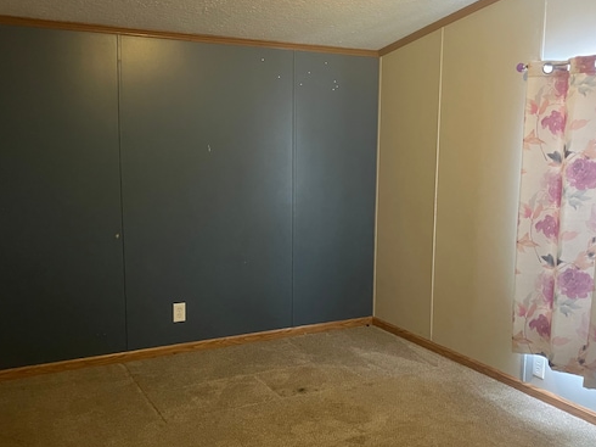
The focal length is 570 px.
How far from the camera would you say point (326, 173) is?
4.08 m

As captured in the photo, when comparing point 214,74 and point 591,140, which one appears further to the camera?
point 214,74

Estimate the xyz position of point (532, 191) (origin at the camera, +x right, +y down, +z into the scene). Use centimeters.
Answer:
(119, -16, 287)

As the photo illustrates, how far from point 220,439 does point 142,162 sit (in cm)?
176

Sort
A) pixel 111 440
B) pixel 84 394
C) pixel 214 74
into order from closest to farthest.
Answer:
1. pixel 111 440
2. pixel 84 394
3. pixel 214 74

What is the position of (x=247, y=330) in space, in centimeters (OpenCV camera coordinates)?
(-35, 75, 393)

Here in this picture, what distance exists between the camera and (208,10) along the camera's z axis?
10.5 ft

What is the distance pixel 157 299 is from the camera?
143 inches

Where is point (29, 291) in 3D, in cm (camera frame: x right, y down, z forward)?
(-155, 40, 328)

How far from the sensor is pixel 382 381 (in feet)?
10.6

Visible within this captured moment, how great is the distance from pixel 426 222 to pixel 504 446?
1641mm

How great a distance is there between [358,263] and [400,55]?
60.3 inches

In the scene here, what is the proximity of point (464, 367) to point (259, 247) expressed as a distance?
154 centimetres

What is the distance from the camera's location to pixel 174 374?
10.9 feet

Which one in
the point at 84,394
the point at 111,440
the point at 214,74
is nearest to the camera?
the point at 111,440

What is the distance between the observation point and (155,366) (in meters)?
3.48

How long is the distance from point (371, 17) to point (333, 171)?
109cm

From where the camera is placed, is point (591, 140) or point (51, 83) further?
point (51, 83)

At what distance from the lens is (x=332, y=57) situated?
13.2ft

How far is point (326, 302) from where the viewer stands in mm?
4193

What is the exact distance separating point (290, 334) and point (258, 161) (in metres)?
1.26

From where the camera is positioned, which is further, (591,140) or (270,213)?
(270,213)

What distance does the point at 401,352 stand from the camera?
3.73m
